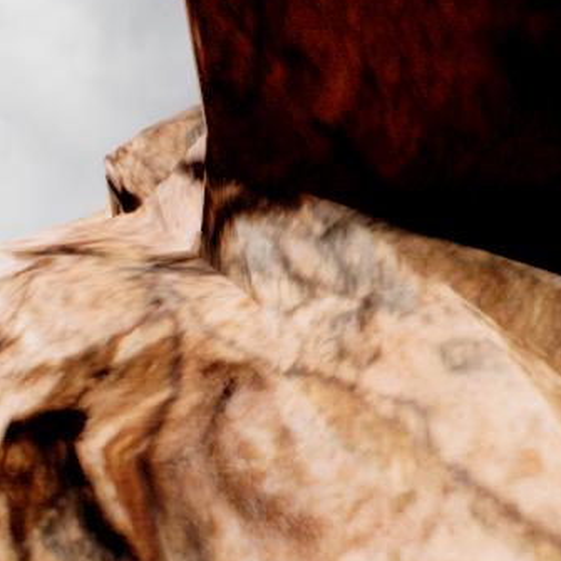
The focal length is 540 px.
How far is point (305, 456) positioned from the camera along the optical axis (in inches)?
134

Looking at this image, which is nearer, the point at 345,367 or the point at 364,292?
the point at 345,367

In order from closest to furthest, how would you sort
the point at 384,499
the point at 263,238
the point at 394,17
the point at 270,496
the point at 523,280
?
the point at 384,499
the point at 270,496
the point at 394,17
the point at 523,280
the point at 263,238

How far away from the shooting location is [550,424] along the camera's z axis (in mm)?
2916

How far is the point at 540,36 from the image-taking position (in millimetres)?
3253

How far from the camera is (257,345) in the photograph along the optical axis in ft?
14.3

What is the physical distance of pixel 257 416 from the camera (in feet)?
12.4

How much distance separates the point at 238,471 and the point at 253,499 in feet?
0.67

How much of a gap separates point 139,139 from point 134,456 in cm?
1522

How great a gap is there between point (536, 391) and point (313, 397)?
143 centimetres

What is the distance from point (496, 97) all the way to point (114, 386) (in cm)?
347

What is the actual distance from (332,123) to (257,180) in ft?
2.84

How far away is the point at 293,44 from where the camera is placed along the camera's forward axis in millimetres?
4156

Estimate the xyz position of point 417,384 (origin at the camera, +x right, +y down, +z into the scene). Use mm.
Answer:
(894, 684, 3409)

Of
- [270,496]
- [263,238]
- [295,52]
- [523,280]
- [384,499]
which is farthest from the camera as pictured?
[263,238]

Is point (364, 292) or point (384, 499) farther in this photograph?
point (364, 292)

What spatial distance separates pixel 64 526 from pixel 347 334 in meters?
2.61

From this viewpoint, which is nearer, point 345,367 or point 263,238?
point 345,367

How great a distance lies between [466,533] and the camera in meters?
2.71

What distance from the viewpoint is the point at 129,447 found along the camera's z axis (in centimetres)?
371

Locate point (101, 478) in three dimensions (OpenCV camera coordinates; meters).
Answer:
(-1.28, 1.43, 3.77)

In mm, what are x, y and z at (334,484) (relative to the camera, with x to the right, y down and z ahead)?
(331, 1259, 3177)

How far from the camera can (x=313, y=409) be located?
3636 millimetres
